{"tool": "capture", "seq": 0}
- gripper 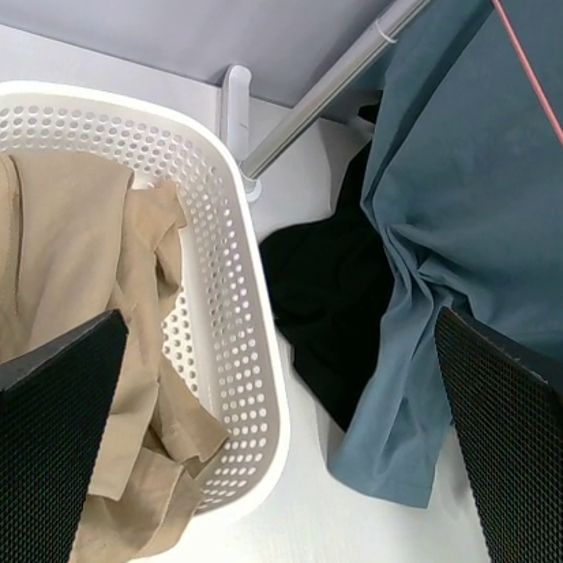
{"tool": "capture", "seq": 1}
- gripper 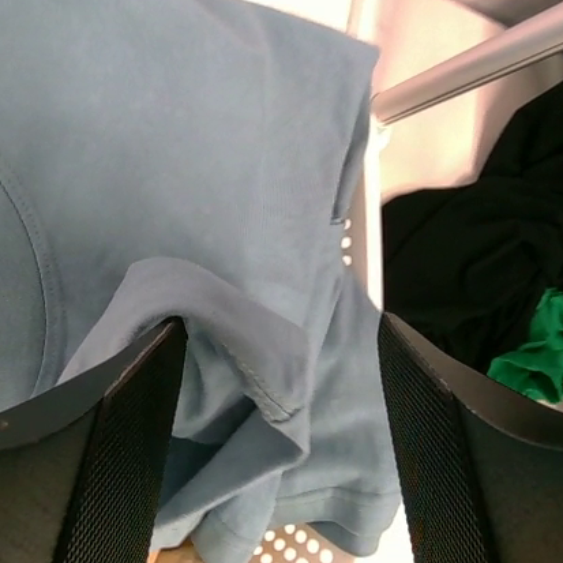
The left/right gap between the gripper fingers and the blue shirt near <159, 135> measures 2 inches left.
